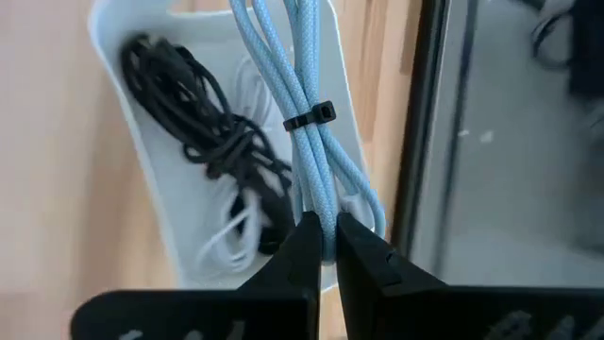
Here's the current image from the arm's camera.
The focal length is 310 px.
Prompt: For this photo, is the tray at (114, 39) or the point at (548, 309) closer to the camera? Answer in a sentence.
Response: Comparing how far the tray at (114, 39) and the point at (548, 309) are from the camera, the nearer is the point at (548, 309).

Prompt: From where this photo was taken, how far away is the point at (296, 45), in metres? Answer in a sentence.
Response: The camera sees the point at (296, 45) at a depth of 0.101 metres.

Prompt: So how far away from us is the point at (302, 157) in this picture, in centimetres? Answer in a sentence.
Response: The depth of the point at (302, 157) is 10.1 centimetres.

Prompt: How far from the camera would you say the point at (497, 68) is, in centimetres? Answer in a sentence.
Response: Relative to the camera, the point at (497, 68) sits at a depth of 41.1 centimetres.

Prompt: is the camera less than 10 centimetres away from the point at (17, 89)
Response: No.

